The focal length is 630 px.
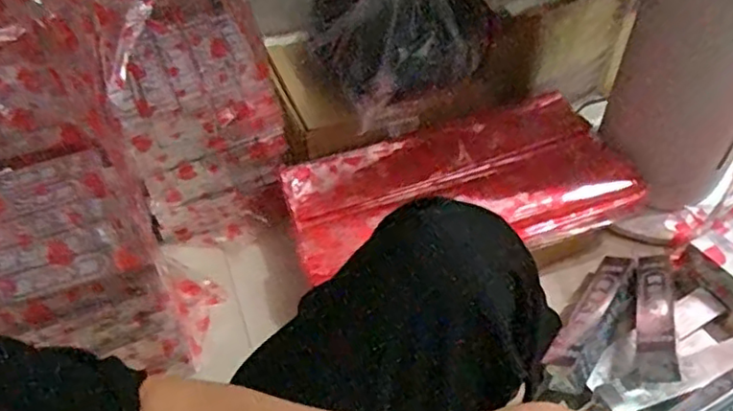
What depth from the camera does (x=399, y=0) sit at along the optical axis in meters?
0.849

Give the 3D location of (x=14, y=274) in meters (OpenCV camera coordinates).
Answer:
(-0.399, 0.078, 0.706)

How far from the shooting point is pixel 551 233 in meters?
0.878

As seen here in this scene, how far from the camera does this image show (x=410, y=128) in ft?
3.286

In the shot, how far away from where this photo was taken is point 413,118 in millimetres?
990

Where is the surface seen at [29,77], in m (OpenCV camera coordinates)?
(-0.390, -0.149, 0.716)

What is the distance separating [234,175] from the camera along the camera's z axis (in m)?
0.971

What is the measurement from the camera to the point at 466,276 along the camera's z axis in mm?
463

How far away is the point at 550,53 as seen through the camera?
40.00 inches

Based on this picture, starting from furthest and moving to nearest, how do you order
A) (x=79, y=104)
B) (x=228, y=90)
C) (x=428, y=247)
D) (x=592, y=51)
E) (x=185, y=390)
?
1. (x=592, y=51)
2. (x=228, y=90)
3. (x=79, y=104)
4. (x=428, y=247)
5. (x=185, y=390)

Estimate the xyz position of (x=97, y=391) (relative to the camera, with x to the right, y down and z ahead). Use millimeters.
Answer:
(-139, 96, 325)

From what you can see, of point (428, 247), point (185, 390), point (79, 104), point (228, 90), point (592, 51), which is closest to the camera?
point (185, 390)

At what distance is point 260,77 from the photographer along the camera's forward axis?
0.867m

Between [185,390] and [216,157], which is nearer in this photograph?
[185,390]

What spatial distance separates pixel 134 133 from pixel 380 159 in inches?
14.35

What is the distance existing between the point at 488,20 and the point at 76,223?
600 millimetres

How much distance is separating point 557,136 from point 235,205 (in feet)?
1.703

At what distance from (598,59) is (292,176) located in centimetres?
57.1

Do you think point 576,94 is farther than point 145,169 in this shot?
Yes

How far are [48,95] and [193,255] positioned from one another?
1.216 ft

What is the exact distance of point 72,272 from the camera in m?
0.706

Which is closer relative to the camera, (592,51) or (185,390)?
(185,390)

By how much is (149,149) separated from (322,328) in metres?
0.510
